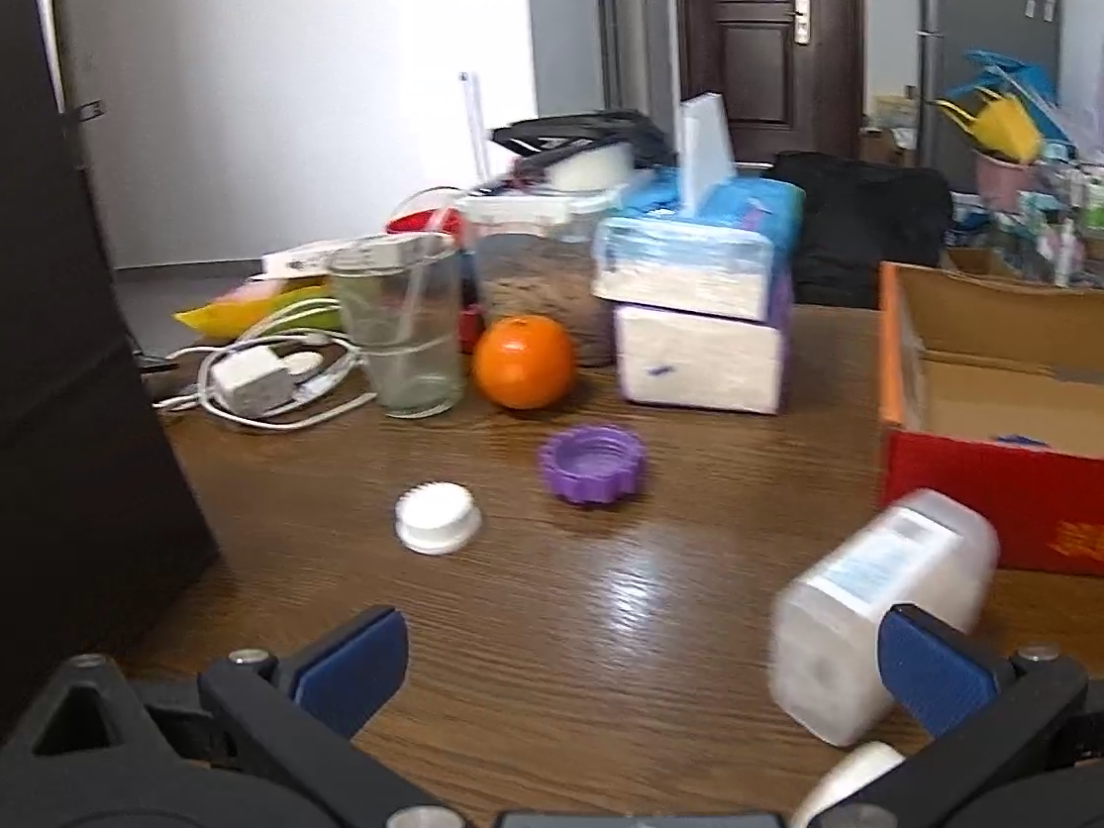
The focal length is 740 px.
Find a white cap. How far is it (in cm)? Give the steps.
Pixel: (437, 517)
Endpoints: (396, 517), (480, 517)
Apparent span = 480 - 396 = 84 px
Actual span ≈ 4.4 cm
Depth = focal length · actual span / apparent span = 740 · 4.4 / 84 = 38.8 cm
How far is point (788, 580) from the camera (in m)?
0.336
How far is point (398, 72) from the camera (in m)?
2.600
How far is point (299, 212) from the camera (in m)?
3.046
